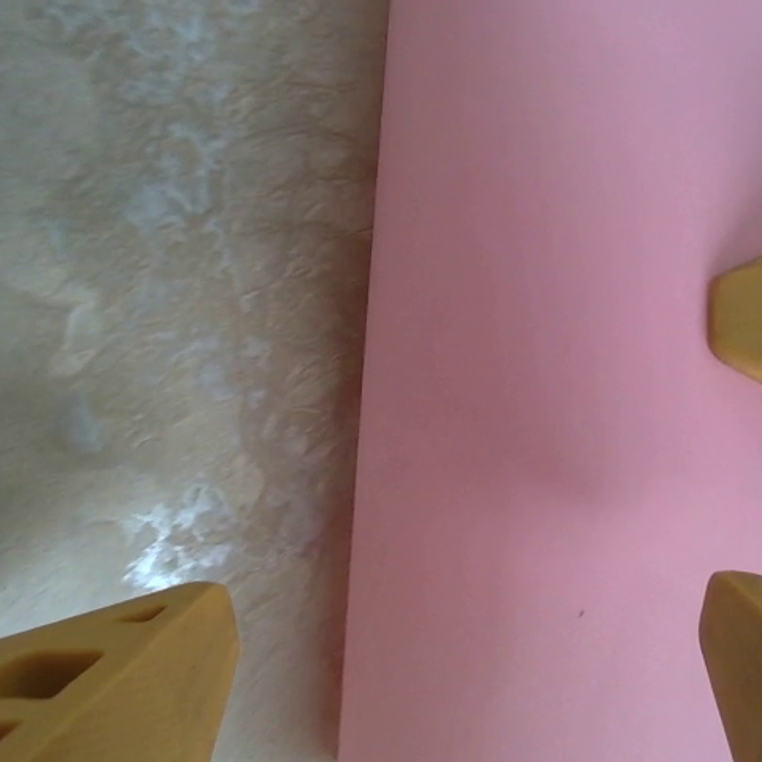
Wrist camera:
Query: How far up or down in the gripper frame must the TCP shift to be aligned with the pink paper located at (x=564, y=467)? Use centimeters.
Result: 1.1 cm up
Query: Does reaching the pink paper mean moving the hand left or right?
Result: Right
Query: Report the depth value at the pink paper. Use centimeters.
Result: 10.7 cm
